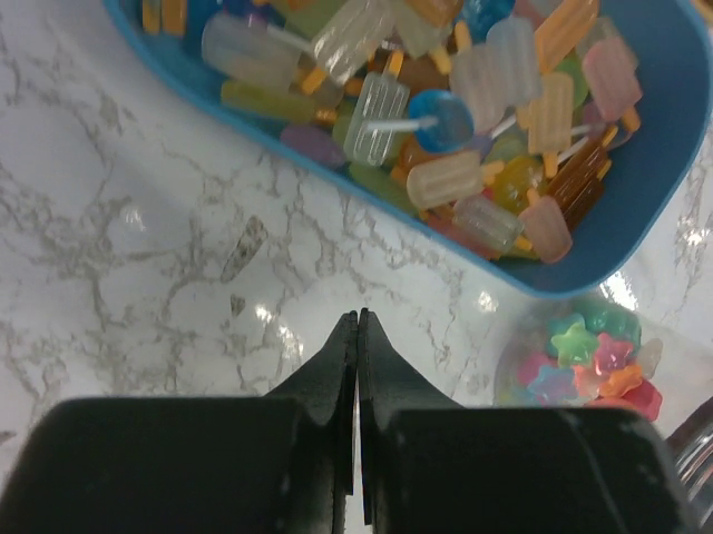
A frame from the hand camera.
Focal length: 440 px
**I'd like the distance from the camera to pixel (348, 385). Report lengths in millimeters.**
86 millimeters, roughly.

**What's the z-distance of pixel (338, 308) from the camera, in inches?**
It's roughly 7.0 inches from the lens.

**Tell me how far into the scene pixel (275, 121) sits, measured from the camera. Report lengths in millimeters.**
It's 133 millimeters away.

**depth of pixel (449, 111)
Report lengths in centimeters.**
Roughly 14.0 centimeters.

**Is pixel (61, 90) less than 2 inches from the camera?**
no

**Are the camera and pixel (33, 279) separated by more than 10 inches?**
no

